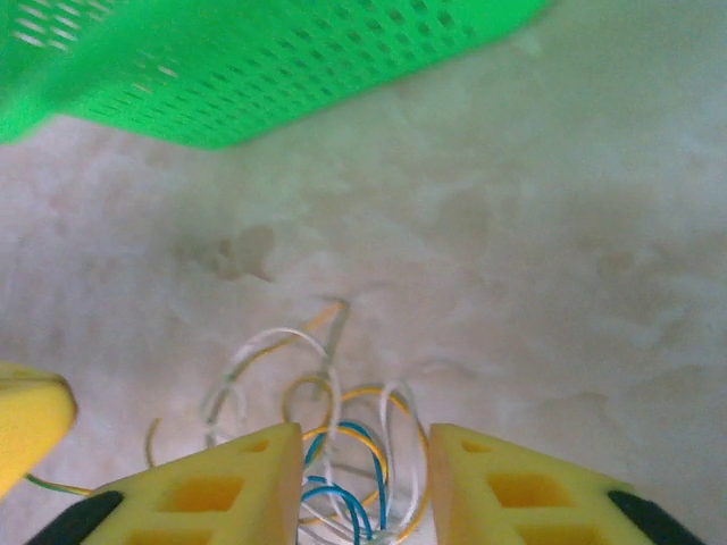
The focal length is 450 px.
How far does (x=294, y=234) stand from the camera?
0.20 meters

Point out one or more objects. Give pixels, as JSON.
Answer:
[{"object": "cables", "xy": [342, 438]}]

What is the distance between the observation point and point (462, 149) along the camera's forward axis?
16.0 cm

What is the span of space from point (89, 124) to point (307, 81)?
10.19 inches

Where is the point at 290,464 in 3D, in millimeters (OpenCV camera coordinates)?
(-14, 35, 83)

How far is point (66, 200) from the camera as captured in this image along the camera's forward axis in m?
0.33

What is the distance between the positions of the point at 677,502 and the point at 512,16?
0.479 ft

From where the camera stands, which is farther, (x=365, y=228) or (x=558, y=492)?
(x=365, y=228)

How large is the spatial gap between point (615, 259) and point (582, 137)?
4.0 cm

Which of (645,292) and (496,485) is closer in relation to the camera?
(496,485)

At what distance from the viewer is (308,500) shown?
0.16m

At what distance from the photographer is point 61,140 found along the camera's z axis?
0.36 meters

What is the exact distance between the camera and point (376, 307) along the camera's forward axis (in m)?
0.17

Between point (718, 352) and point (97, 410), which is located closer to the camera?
point (718, 352)

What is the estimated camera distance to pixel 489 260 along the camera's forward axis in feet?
0.48

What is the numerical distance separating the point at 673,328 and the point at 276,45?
0.14 meters

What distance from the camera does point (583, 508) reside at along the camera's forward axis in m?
0.06

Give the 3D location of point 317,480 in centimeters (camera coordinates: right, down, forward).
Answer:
(-1.7, 7.4, 16.2)
